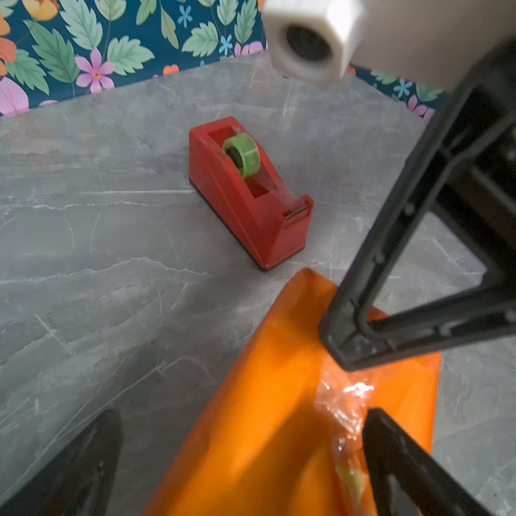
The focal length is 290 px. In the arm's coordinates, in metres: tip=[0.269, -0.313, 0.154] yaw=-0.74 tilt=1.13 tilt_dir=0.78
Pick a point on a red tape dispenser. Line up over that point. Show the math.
Red tape dispenser: pixel (234, 176)
Going straight down, the gripper lands at: (245, 427)
Error right in the picture: about -0.005 m
Error up in the picture: about 0.213 m
Picture right, in the arm's axes = (cos(yaw), sin(yaw)) = (cos(-0.74), sin(-0.74)) = (0.738, -0.674)
Picture up, in the arm's axes = (-sin(yaw), cos(yaw)) = (0.674, 0.738)
Move = error right * picture right + error up * picture up = -0.005 * (0.738, -0.674) + 0.213 * (0.674, 0.738) = (0.140, 0.161) m
Target = tip + move = (0.269, -0.313) + (0.140, 0.161) = (0.409, -0.152) m
Length of the move = sqrt(0.140^2 + 0.161^2) = 0.213 m
Lined up before moving (within 0.02 m)? 0.213 >= 0.02, so no
